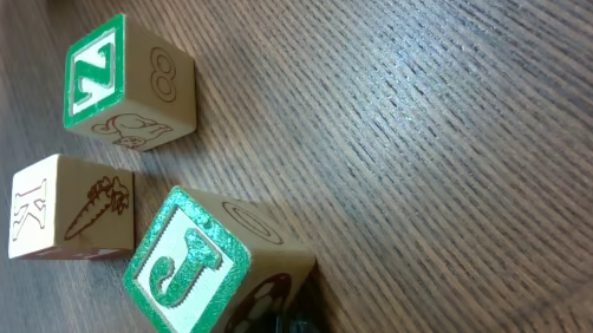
the green-faced wooden cube at (130, 72) grip opening: 41 mm.
dist the green-faced wooden cube at (130, 72) to the circle at (248, 220): 58 mm.
